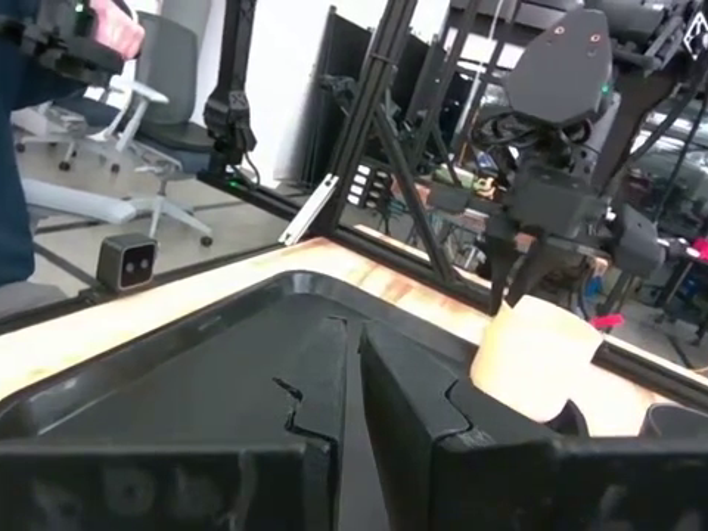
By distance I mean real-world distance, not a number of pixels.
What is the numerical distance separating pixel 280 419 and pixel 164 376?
0.342 metres

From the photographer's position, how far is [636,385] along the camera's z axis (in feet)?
2.268

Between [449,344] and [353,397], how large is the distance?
181 mm

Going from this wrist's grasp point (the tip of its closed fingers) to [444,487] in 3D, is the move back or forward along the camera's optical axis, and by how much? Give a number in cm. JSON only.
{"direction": "back", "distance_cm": 5.1}

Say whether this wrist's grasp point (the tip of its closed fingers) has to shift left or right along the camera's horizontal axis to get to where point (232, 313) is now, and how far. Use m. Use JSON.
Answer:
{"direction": "left", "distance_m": 0.124}

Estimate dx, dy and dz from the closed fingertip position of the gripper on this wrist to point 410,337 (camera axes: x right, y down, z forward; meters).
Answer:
(0.065, 0.068, 0.477)

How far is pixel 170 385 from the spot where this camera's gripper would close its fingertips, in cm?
29.9

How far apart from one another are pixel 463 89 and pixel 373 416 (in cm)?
397.4

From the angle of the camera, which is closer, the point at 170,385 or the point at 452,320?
the point at 170,385

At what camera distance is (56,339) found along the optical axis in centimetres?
36.6

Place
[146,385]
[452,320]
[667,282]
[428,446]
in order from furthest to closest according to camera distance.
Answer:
[667,282] > [452,320] > [146,385] > [428,446]

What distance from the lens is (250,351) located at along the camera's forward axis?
1.441 feet

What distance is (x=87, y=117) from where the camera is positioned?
2.886 meters

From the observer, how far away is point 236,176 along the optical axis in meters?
0.934

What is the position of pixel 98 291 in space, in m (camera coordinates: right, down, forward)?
(-0.237, 0.024, 0.426)

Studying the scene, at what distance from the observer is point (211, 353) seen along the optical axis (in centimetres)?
41.6

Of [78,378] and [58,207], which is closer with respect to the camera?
[78,378]

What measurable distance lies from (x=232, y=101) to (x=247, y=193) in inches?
6.83

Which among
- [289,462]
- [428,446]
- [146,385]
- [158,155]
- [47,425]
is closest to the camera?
[289,462]

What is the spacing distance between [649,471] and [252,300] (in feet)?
1.618

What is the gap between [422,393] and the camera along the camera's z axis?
7.2 cm

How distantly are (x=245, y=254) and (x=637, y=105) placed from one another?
1.529ft

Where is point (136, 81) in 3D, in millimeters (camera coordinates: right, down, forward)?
(-1206, -1017, 2554)

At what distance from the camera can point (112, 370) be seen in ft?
1.096

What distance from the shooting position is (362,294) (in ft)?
1.982

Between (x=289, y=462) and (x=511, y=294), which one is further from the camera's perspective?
(x=511, y=294)

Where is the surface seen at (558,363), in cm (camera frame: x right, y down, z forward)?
(17.2, 8.3, 41.9)
